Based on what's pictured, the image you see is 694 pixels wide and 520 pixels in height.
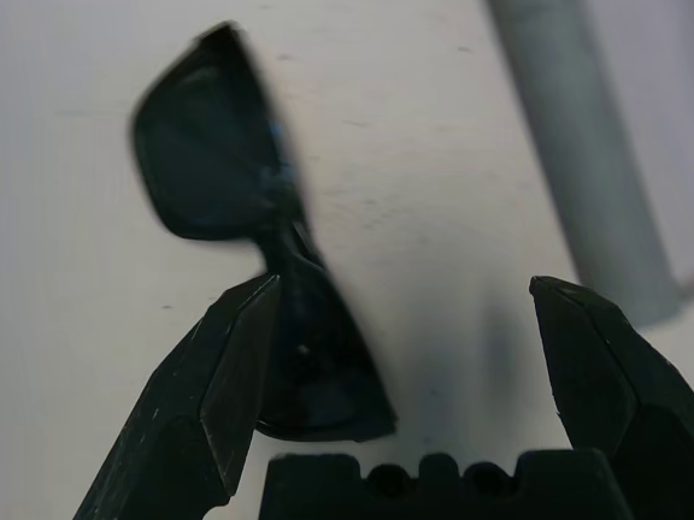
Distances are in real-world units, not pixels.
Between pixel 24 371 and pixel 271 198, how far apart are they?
0.101 meters

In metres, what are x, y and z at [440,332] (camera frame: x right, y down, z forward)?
(0.036, 0.027, 0.179)

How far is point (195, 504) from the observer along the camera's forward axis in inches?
3.18

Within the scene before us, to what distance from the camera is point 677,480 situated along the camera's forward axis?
0.228 ft

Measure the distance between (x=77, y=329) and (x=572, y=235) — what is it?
0.180 metres

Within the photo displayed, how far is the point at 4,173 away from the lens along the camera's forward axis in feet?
0.503

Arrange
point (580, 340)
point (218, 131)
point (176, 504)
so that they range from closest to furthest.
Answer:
point (176, 504) < point (580, 340) < point (218, 131)

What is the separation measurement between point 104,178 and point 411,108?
0.109 meters

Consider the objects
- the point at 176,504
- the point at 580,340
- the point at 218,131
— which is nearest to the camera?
the point at 176,504

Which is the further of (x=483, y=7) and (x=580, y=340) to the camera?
(x=483, y=7)

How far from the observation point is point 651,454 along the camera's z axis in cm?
7.5

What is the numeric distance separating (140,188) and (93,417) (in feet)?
0.261

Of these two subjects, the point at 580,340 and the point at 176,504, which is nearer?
the point at 176,504

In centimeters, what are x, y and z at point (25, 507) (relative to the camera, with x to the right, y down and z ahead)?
(-10.8, 8.3, 16.1)

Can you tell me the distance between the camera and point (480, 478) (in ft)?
0.201

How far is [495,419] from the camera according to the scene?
18.5cm

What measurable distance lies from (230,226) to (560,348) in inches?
4.06

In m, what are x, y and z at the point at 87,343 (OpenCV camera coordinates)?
(-0.087, 0.028, 0.161)

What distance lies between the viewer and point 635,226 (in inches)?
6.28

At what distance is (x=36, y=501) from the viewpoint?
0.161 meters

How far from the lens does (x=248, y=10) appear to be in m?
0.162

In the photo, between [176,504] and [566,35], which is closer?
[176,504]

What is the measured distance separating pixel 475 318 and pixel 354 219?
60 millimetres
